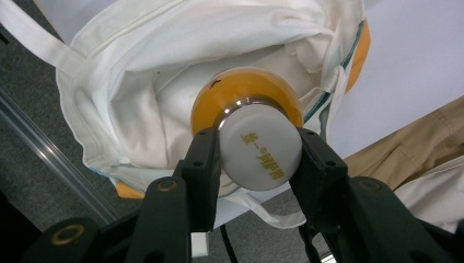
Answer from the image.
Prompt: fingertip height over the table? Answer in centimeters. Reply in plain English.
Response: The drop is 20.5 centimetres.

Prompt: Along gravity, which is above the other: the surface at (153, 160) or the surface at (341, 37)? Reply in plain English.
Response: The surface at (341, 37) is higher.

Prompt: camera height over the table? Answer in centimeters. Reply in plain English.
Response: The camera is at 31.3 centimetres.

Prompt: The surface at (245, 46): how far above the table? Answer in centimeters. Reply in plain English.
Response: It's 9.3 centimetres up.

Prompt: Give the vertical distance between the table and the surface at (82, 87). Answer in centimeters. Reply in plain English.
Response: Its height is 3.4 centimetres.

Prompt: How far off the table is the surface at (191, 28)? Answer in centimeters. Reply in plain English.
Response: Its height is 8.7 centimetres.

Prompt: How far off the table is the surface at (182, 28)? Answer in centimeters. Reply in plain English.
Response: Its height is 8.4 centimetres.

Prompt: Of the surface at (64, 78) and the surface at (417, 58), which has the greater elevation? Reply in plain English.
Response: The surface at (64, 78) is higher.

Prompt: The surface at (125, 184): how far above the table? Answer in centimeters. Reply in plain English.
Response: It's 6.5 centimetres up.

